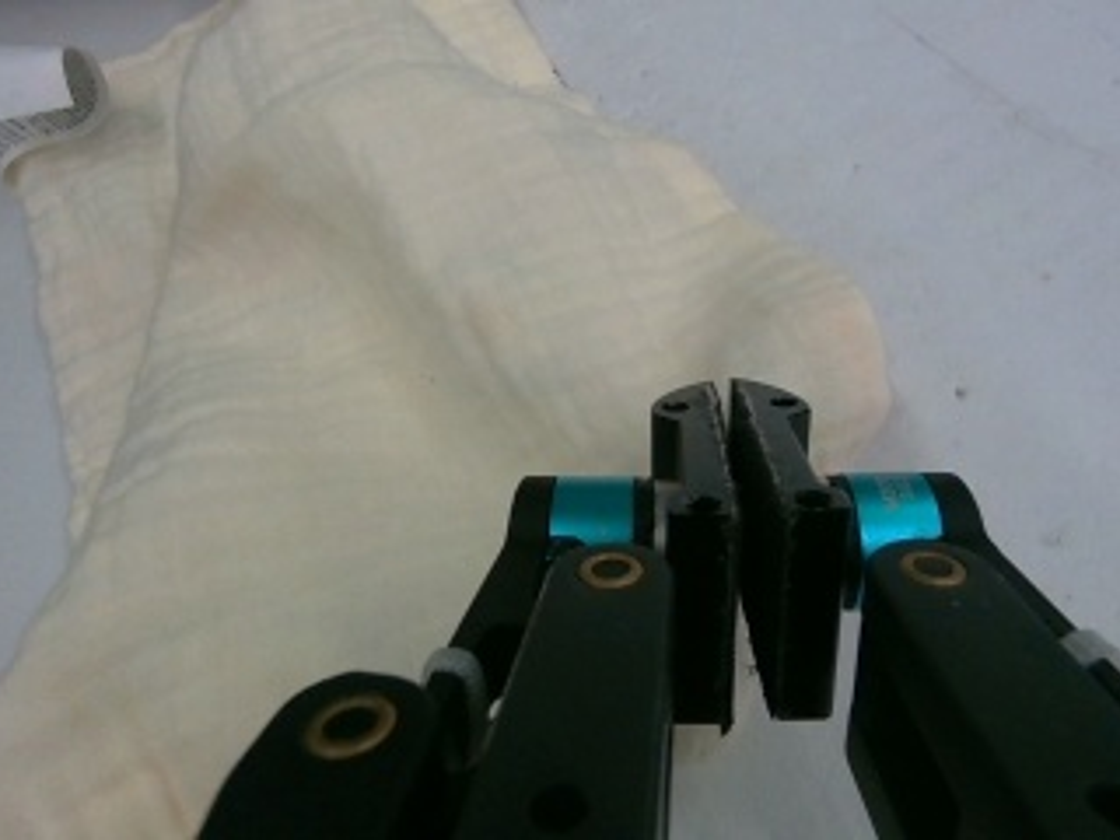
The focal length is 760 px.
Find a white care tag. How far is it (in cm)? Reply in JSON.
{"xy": [29, 92], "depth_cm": 19.1}
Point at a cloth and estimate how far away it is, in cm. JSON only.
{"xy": [393, 274], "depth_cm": 15.8}
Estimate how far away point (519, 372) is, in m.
0.144
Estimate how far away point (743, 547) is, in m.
0.092
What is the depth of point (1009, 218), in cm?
16.9
